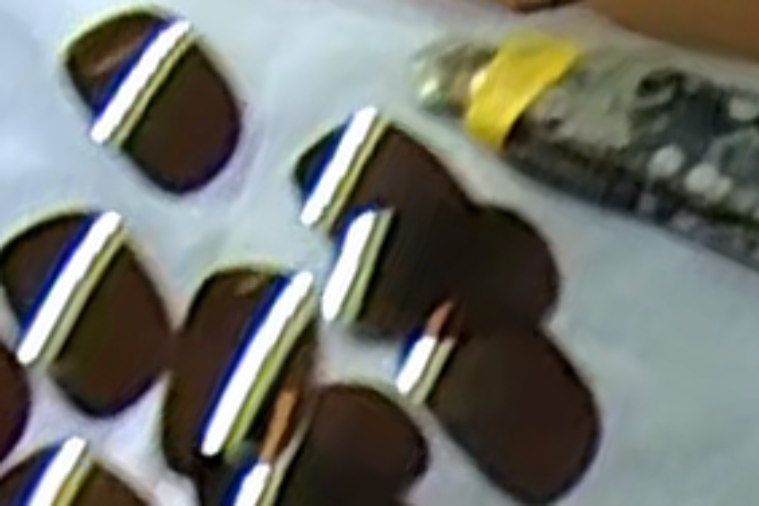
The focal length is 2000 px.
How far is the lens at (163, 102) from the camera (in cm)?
46.9
